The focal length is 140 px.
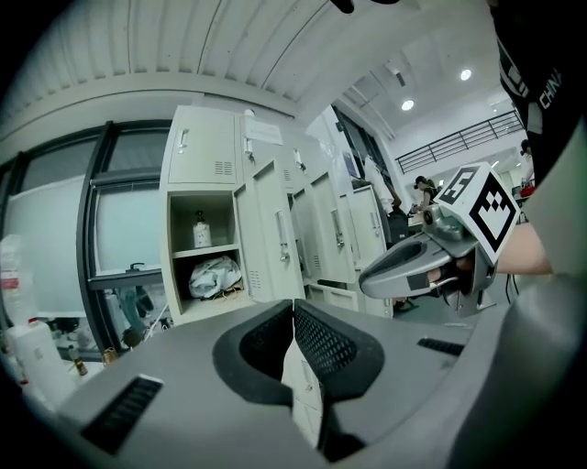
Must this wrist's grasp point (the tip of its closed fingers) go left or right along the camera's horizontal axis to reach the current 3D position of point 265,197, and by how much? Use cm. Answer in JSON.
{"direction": "left", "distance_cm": 9.0}

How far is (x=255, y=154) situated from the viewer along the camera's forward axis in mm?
607

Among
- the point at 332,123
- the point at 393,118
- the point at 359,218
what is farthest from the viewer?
the point at 393,118

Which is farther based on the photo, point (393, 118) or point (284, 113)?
point (393, 118)

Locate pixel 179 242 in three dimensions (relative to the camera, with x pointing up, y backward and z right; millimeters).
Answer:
(-41, -508, -497)

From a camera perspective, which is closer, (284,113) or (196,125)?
(196,125)

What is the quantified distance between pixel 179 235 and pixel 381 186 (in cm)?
180.7

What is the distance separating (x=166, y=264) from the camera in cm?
35.0

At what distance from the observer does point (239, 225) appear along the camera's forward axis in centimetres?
51.8

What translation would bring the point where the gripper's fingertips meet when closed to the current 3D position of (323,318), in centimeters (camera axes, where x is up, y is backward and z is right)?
(0.4, 3.8, 1.0)

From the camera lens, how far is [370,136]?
445.9cm

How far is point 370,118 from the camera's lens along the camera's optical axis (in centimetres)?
397.2

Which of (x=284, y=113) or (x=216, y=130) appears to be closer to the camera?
(x=216, y=130)

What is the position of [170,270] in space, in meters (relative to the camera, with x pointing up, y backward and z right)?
(-0.122, -0.353, -0.395)

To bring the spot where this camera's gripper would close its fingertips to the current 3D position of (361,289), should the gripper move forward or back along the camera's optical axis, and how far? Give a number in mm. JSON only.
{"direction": "forward", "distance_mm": 43}

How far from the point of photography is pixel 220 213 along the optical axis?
2.220 ft

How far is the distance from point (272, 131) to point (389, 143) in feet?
23.290

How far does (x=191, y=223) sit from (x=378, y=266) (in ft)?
2.336

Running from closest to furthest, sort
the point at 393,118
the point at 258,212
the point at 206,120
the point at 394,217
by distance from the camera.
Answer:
1. the point at 258,212
2. the point at 206,120
3. the point at 394,217
4. the point at 393,118

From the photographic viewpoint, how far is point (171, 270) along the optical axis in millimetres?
365

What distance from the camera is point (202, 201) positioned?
523 mm

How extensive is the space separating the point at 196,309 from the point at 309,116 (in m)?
2.258

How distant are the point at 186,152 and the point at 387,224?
65.06 inches

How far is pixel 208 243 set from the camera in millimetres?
536

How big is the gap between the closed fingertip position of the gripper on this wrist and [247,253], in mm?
422

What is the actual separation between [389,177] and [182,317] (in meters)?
6.247

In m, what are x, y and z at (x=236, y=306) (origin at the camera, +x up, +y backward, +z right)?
(-0.263, -0.443, -0.203)
